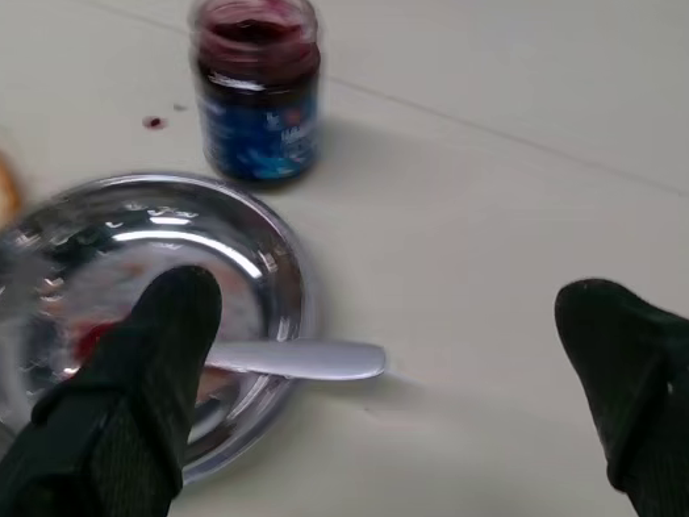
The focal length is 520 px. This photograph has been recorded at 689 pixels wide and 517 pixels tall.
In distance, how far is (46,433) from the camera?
0.06 metres

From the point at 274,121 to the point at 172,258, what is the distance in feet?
0.25

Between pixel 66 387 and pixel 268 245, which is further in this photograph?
pixel 268 245

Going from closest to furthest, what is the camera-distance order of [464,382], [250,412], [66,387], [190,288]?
1. [66,387]
2. [190,288]
3. [250,412]
4. [464,382]

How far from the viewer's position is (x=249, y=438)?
0.542ft

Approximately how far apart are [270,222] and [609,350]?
16.0cm

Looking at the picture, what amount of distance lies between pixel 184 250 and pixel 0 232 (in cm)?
7.6

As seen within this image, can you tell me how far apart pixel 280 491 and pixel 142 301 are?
0.381 feet

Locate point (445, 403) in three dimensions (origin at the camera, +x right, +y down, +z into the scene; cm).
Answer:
(3.9, 5.7, 20.2)

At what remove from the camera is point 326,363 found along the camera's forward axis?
7.29 inches

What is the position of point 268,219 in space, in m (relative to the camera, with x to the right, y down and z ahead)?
(-0.033, -0.017, 0.224)

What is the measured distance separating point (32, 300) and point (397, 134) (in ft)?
0.68

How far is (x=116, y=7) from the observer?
0.36 meters

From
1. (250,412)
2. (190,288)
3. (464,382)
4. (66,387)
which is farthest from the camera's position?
(464,382)

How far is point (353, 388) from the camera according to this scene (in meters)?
0.20

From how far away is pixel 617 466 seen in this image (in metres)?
0.08

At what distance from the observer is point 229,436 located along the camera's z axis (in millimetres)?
164

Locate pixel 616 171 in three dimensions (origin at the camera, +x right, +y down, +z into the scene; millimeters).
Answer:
(160, -51, 307)

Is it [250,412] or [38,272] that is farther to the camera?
[38,272]

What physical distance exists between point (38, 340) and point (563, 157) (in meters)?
0.29

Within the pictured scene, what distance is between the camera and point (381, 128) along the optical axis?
0.30 meters

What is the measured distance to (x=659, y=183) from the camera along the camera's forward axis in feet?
1.00
